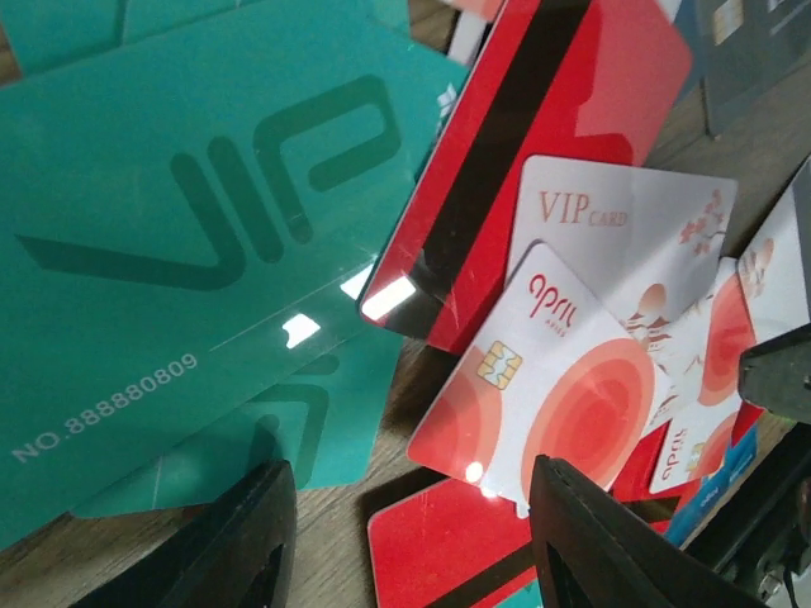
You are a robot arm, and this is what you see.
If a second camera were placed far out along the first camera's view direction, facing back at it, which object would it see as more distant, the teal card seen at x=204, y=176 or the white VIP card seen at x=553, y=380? the teal card
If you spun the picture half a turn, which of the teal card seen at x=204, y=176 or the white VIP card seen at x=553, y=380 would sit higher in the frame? the white VIP card
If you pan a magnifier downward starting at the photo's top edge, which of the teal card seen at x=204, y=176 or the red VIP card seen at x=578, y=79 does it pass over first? the red VIP card
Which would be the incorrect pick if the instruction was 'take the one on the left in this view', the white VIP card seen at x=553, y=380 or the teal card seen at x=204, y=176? the white VIP card
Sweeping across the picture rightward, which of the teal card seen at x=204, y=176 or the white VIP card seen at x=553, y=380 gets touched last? the white VIP card
